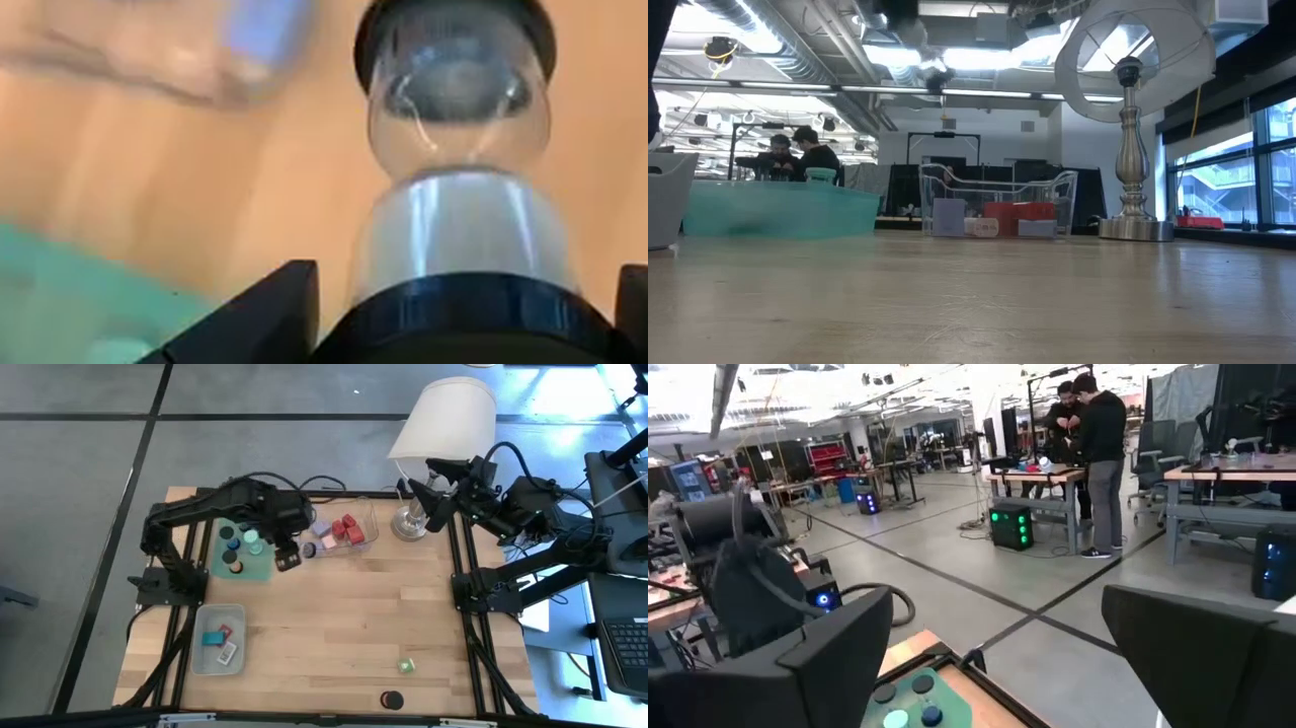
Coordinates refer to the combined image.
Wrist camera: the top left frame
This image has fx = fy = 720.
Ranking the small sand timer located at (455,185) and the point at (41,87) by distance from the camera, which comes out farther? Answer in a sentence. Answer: Depth comparison of the small sand timer located at (455,185) and the point at (41,87): the farther is the point at (41,87).
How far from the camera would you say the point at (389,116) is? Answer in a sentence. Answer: From the viewpoint of this photo, the point at (389,116) is 13.4 centimeters away.
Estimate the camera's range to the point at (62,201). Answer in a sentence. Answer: The estimated depth of the point at (62,201) from the camera is 39.6 centimeters.
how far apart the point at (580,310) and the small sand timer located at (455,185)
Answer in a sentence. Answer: distance from the point at (580,310) to the small sand timer located at (455,185) is roughly 2.7 centimeters
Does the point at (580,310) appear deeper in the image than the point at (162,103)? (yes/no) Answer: No
